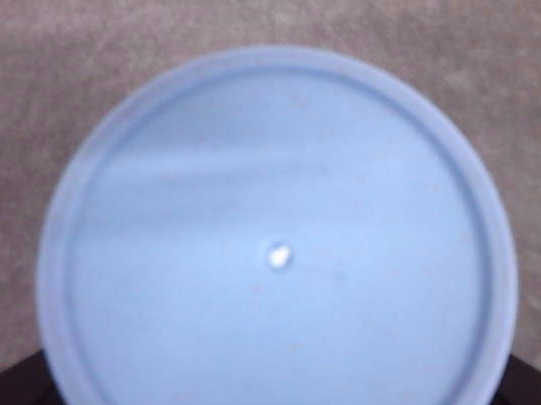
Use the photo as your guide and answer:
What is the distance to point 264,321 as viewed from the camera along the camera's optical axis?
6.9 cm

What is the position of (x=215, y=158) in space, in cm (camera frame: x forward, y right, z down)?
(7.3, -0.9, -0.7)

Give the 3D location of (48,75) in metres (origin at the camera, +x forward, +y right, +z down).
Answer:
(0.175, -0.085, -0.049)

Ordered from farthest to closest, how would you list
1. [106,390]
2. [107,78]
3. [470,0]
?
[470,0], [107,78], [106,390]

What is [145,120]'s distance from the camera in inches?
2.87

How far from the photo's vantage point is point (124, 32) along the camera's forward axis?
18.2cm

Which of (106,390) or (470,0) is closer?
(106,390)

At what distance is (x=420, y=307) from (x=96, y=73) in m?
0.15

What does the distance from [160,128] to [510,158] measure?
0.533ft

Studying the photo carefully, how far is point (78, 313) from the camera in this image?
0.07 meters

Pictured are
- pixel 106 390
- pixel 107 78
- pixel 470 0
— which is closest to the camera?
pixel 106 390

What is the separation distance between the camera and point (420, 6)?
0.20 m

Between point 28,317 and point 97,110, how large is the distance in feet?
0.26

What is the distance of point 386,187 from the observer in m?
0.07

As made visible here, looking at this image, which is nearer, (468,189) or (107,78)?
(468,189)

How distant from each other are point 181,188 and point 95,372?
2.9 centimetres

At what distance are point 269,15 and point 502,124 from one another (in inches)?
4.23

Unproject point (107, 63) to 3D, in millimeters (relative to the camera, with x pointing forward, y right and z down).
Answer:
(179, -64, -55)

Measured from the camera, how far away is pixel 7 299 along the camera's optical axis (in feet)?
0.51

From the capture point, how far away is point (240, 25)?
0.19 metres

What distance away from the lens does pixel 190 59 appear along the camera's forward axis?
183mm

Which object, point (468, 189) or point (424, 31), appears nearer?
point (468, 189)
